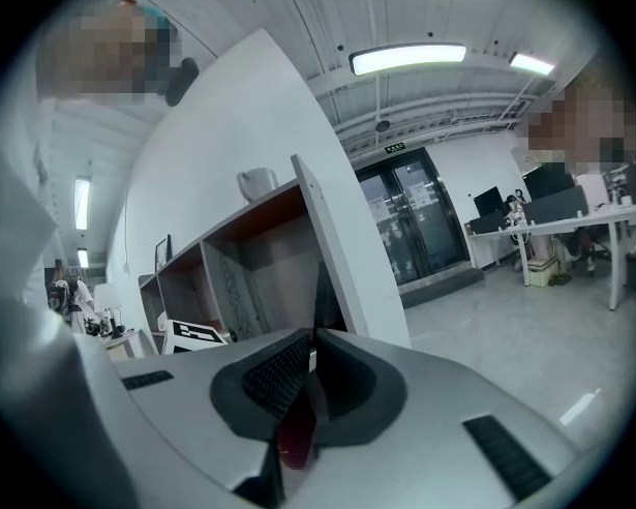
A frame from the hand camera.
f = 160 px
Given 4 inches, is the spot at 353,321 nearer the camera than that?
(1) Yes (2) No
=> (2) No
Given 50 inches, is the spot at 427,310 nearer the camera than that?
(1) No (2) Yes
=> (1) No
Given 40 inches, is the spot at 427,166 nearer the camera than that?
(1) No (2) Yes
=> (1) No
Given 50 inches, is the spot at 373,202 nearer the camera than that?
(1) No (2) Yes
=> (1) No
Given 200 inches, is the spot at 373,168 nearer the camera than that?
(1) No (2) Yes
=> (2) Yes
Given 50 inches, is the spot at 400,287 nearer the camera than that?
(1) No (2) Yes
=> (1) No
